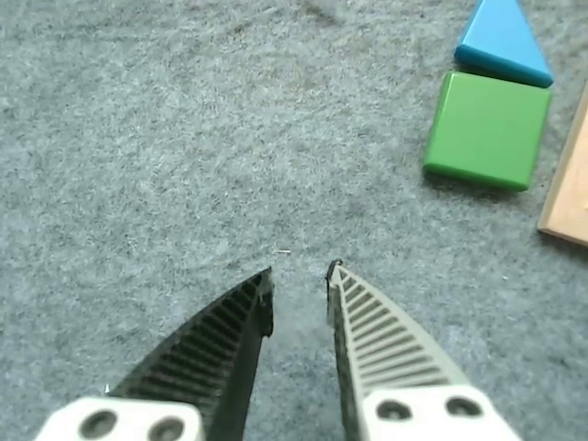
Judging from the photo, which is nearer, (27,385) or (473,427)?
(473,427)

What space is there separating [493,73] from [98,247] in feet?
0.538

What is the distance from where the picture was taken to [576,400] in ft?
0.457

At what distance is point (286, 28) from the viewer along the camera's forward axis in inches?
6.51

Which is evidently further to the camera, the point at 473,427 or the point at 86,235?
the point at 86,235

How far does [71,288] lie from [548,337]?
0.180 meters

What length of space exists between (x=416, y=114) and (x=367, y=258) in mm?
57

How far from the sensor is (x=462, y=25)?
155 millimetres

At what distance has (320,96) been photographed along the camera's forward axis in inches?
6.32

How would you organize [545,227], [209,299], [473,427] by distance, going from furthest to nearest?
[209,299] → [545,227] → [473,427]

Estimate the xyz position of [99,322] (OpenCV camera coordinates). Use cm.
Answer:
(-7.7, 4.0, 16.7)

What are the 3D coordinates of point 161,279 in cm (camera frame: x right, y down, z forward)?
(-5.2, 2.3, 16.3)

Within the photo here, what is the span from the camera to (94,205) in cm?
17.0

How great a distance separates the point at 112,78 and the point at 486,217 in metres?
0.159

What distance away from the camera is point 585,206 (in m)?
0.136

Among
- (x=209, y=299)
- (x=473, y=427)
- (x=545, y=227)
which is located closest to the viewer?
(x=473, y=427)

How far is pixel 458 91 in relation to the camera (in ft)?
0.470

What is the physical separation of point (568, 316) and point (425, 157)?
73 mm

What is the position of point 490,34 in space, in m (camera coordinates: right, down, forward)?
(0.068, -0.065, 0.144)

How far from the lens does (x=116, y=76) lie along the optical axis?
17.6cm

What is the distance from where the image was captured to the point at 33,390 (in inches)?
6.74

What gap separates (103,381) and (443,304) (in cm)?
13.5

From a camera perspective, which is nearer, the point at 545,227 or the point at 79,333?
the point at 545,227
